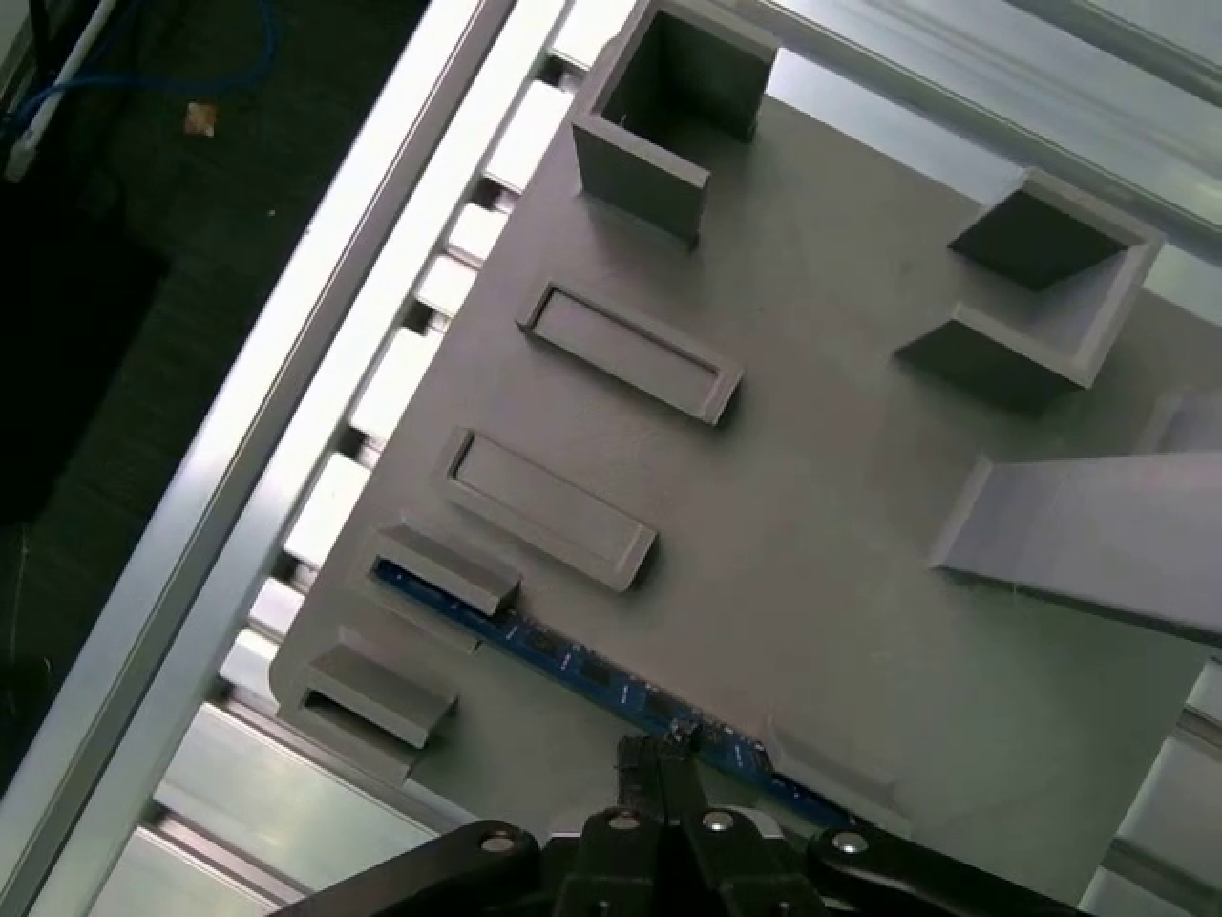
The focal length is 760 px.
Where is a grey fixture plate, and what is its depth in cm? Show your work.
Location: (787, 600)
Edges: (436, 359), (1163, 732)
Apparent size = √((1163 − 436)² + (732 − 359)²) = 817 px
Actual size ≈ 21.6 cm
Depth = focal length × actual size ÷ apparent size = 760 × 21.6 ÷ 817 = 20.1 cm
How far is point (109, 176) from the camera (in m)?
1.08
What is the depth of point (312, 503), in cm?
21.2
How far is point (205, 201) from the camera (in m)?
1.08
